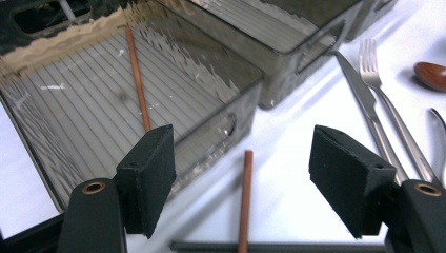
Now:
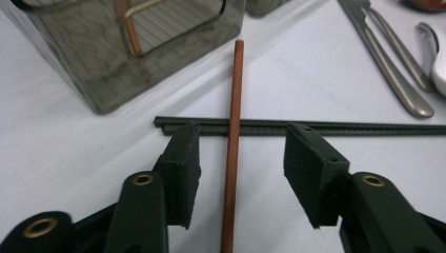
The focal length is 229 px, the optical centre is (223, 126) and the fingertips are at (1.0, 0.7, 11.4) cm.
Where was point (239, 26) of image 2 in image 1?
[250, 126]
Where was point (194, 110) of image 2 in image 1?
[205, 229]
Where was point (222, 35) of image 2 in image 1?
[233, 141]
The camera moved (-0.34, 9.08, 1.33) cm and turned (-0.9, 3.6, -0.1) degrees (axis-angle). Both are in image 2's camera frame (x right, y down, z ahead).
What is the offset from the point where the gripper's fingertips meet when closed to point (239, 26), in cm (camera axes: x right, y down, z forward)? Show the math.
Same point in image 1: (250, 126)
Lens distortion: small
With the camera's turn undone = (250, 126) rotated by (0.9, -3.6, 0.1) degrees = (236, 122)
Parallax in y = 122 - 26 = 96 px
Pixels from centre = 122 - 126 = -4 px
Depth = (focal length · move down - pixels from centre · move ahead) / parallax = (229 · 9.08 - (-4) · 1.33) / 96 = (2079.32 - (-5.32)) / 96 = 2084.64 / 96 = 21.7 cm
Right of the camera = (x - centre x) · depth / focal length = (239 - 223) · 21.7 / 229 = 1.5 cm
Down from the camera = (y - centre y) · depth / focal length = (26 - 126) · 21.7 / 229 = -9.5 cm
Offset = (right, down, depth) - fingertips = (1.5, -9.5, 21.7) - (1.0, 0.7, 11.4) = (0.5, -10.2, 10.3) cm
Would the fingertips close on that exact spot? no
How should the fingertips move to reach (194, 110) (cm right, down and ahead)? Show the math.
Same point in image 1: (205, 229)
Lens distortion: small
With the camera's turn undone = (205, 229) rotated by (0.9, -3.6, 0.1) degrees = (190, 225)
Parallax in y = 225 - 110 = 115 px
Pixels from centre = 225 - 126 = 99 px
Depth = (focal length · move down - pixels from centre · move ahead) / parallax = (229 · 9.08 - 99 · 1.33) / 115 = (2079.32 - 131.67) / 115 = 1947.65 / 115 = 16.9 cm
Right of the camera = (x - centre x) · depth / focal length = (194 - 223) · 16.9 / 229 = -2.1 cm
Down from the camera = (y - centre y) · depth / focal length = (110 - 126) · 16.9 / 229 = -1.2 cm
Offset = (right, down, depth) - fingertips = (-2.1, -1.2, 16.9) - (1.0, 0.7, 11.4) = (-3.1, -1.9, 5.5) cm
Would the fingertips close on that exact spot? no
